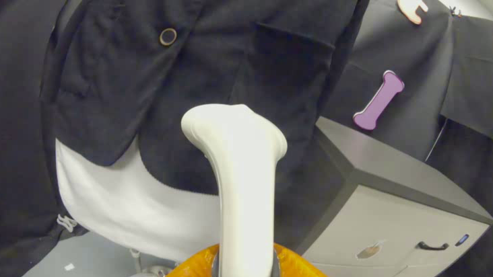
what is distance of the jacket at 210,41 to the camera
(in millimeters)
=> Depth: 221 millimeters.
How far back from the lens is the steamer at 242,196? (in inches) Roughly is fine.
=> Approximately 5 inches.
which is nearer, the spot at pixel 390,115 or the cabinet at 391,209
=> Going with the cabinet at 391,209.
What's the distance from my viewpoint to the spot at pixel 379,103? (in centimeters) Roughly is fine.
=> Maybe 79 centimeters.
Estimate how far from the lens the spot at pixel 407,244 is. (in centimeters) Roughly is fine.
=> Roughly 24 centimeters from the viewpoint.
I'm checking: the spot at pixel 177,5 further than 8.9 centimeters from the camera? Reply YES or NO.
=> YES.
